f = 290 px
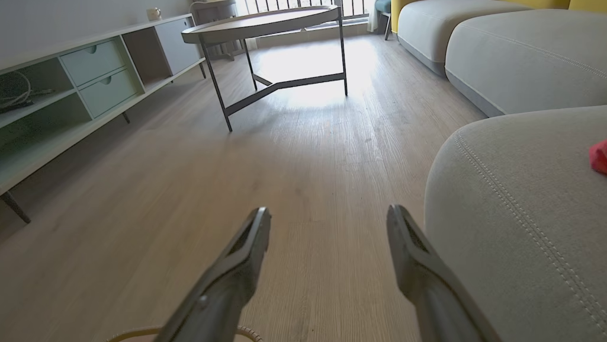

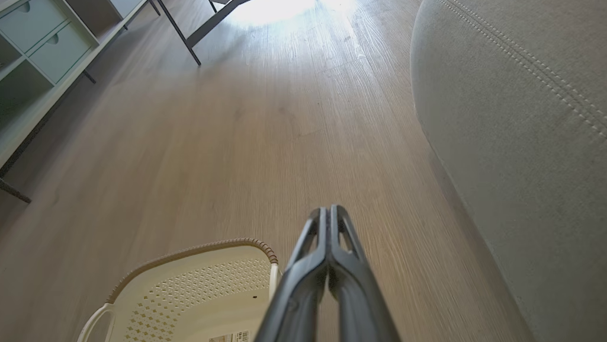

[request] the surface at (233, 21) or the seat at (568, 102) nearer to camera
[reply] the seat at (568, 102)
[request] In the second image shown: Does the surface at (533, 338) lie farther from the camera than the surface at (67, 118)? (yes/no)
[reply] no
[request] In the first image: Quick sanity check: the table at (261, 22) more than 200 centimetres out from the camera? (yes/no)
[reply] no
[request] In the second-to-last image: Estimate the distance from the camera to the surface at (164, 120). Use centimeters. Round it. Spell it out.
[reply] one hundred eighty-five centimetres
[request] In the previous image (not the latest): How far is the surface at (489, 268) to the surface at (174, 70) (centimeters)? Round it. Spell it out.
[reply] two hundred twenty-three centimetres
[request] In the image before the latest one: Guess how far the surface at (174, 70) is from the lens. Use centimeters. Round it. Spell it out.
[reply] two hundred eight centimetres
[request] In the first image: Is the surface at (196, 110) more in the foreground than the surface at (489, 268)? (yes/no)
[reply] no
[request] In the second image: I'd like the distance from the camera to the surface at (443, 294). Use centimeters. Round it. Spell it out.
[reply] forty-five centimetres
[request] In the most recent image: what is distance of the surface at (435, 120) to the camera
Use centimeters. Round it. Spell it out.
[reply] forty-two centimetres
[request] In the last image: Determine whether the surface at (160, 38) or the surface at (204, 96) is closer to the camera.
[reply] the surface at (204, 96)
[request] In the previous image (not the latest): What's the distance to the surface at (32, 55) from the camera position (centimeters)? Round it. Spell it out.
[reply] one hundred twenty-two centimetres
